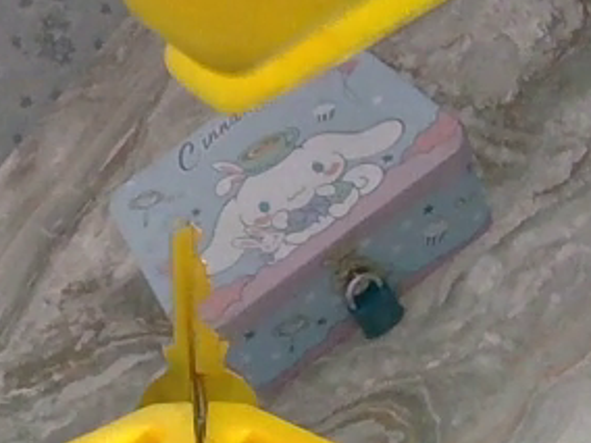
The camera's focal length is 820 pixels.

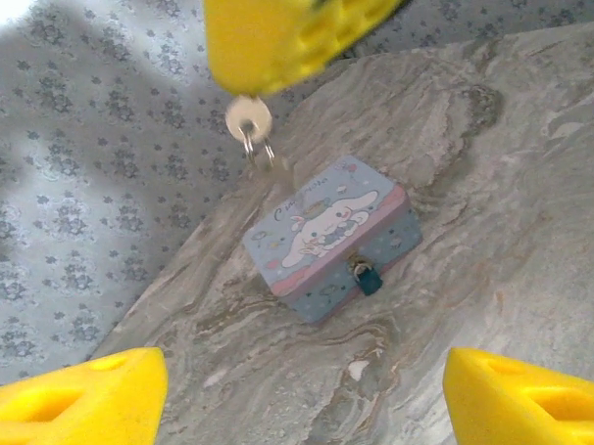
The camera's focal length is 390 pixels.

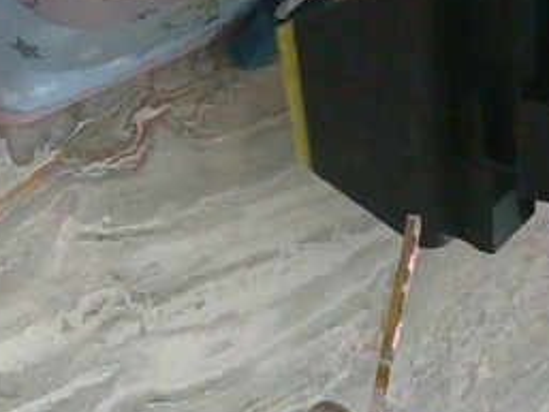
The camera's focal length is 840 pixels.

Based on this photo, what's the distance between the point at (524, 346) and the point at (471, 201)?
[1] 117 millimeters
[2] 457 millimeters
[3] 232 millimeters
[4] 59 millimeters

1

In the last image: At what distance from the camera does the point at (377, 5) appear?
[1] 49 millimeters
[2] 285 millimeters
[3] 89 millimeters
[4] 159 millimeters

4

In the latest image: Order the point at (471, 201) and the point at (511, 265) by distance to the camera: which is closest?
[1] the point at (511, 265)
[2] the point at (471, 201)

2

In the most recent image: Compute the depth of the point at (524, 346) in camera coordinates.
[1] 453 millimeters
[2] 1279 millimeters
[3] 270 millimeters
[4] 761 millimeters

3

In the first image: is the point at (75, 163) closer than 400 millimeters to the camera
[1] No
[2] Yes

1

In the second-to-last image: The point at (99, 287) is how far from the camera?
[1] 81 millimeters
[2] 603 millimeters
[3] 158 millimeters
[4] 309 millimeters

2

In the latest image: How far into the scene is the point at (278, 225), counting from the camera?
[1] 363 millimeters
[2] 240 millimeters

2

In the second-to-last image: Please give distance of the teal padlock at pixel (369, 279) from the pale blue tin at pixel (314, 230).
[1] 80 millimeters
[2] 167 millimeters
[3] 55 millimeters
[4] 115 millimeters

1

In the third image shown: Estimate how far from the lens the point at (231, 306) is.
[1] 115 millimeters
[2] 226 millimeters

2

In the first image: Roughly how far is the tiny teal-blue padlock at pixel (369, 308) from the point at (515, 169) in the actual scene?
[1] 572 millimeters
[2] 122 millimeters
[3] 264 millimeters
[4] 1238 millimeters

2

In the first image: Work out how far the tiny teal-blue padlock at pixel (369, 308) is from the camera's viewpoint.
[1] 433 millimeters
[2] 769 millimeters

1

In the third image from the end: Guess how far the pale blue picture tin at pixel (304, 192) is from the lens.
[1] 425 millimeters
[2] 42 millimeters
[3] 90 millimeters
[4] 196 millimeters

1

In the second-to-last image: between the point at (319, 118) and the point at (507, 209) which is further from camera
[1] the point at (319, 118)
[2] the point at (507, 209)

1

